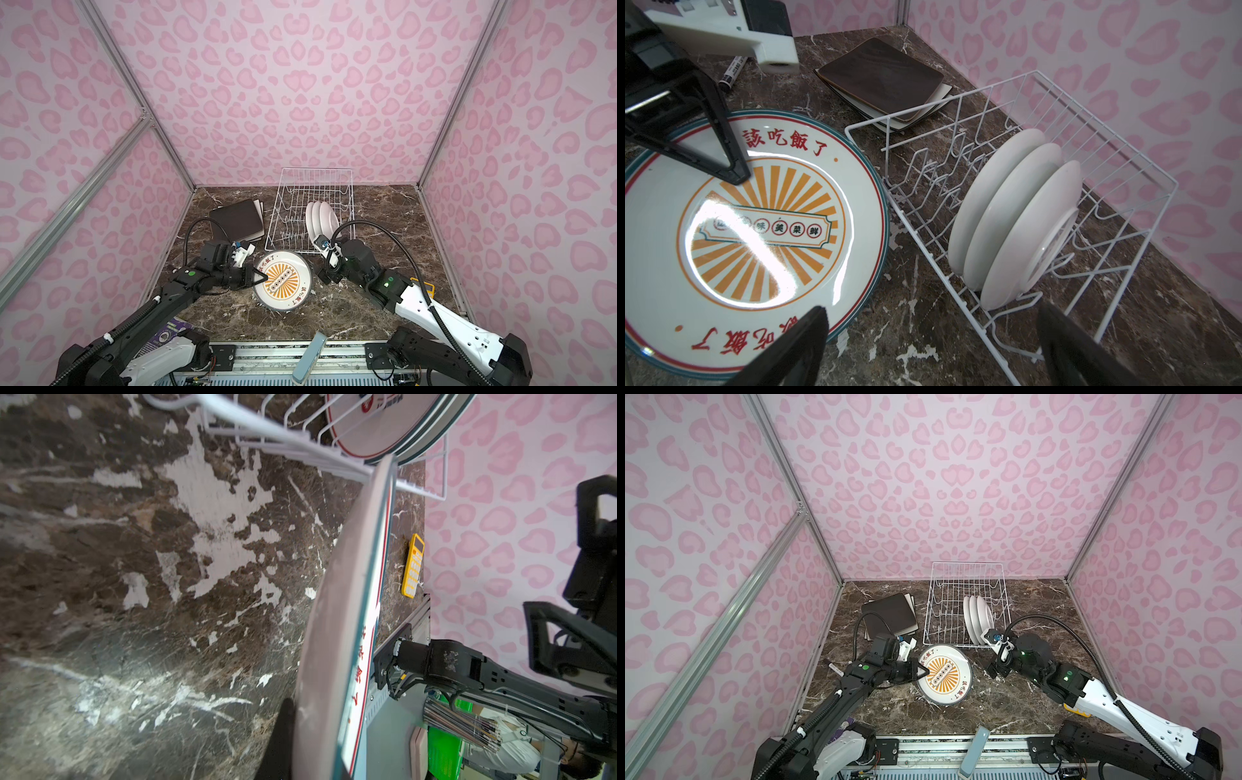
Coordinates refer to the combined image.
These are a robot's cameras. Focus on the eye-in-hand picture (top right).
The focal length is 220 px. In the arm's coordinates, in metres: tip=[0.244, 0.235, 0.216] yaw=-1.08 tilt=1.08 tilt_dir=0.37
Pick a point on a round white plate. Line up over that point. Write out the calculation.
Round white plate: pixel (752, 241)
Going straight down, the gripper lands at: (892, 339)
Offset right in the picture ≈ -0.134 m
Offset up in the picture ≈ 0.064 m
Picture right, in the arm's axes = (cos(yaw), sin(yaw)) = (cos(-1.08), sin(-1.08)) = (0.471, -0.882)
Picture up, in the arm's axes = (-sin(yaw), cos(yaw)) = (0.882, 0.471)
Move = offset right × picture right + offset up × picture up = -0.134 × (0.471, -0.882) + 0.064 × (0.882, 0.471) = (-0.007, 0.148) m
Target = tip + move = (0.244, 0.235) + (-0.007, 0.148) = (0.237, 0.383) m
Length of the move = √((-0.007)² + 0.148²) = 0.148 m
Lined up to begin with (within 0.02 m)? 0.148 ≥ 0.02, so no
